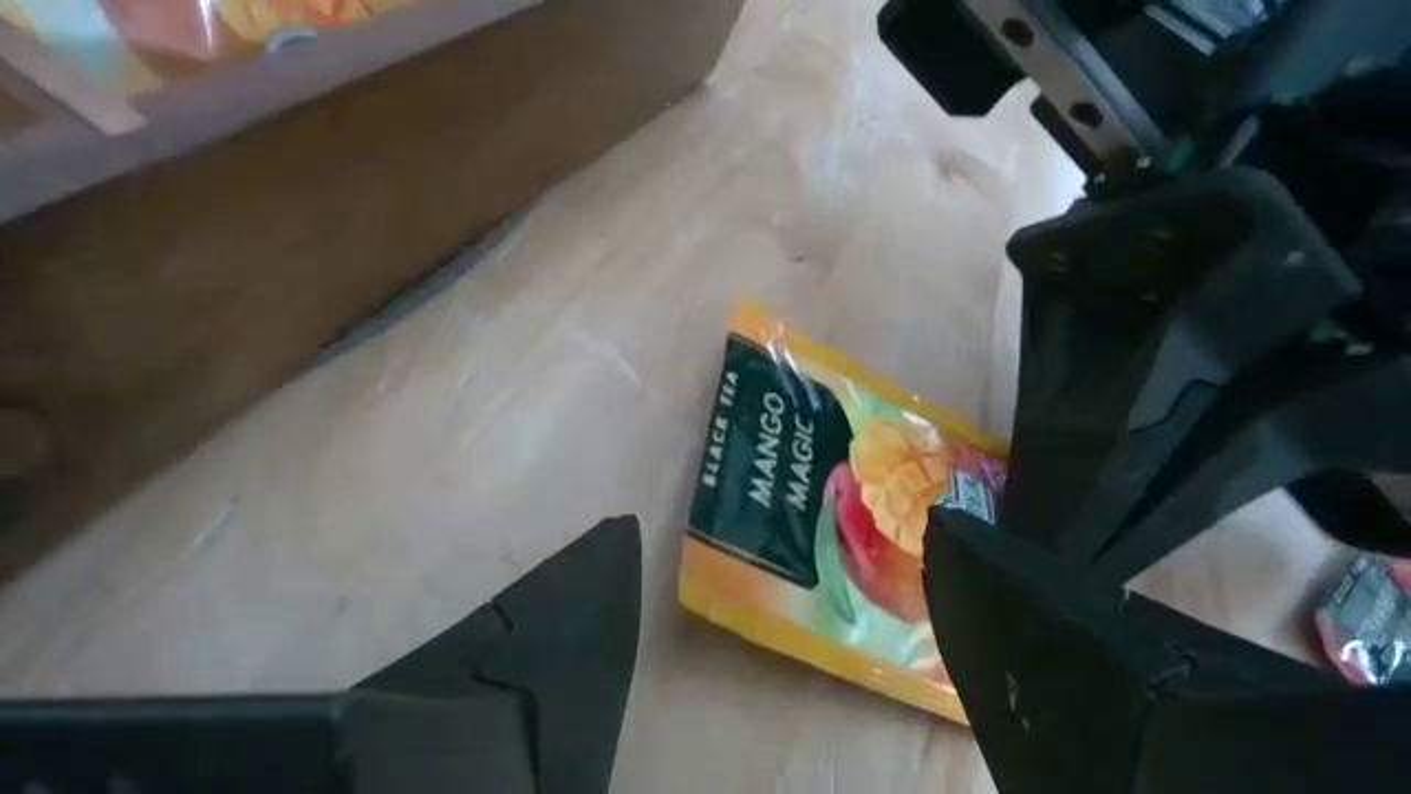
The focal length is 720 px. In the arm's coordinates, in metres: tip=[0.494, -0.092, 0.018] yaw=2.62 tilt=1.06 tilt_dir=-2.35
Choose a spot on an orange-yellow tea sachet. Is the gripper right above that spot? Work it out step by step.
Orange-yellow tea sachet: pixel (827, 519)
Where the gripper would land: (733, 568)
Offset right in the image ≈ 0.019 m
Offset up in the image ≈ 0.013 m
Image right, in the arm's axes = (cos(yaw), sin(yaw)) = (cos(2.62), sin(2.62)) = (-0.867, 0.498)
Image up, in the arm's axes = (-sin(yaw), cos(yaw)) = (-0.498, -0.867)
Move = offset right × image right + offset up × image up = 0.019 × (-0.867, 0.498) + 0.013 × (-0.498, -0.867) = (-0.023, -0.002) m
Target = tip + move = (0.494, -0.092) + (-0.023, -0.002) = (0.471, -0.094) m
Length of the move = √((-0.023)² + (-0.002)²) = 0.023 m
Lined up (within 0.02 m)? 0.023 ≥ 0.02, so no
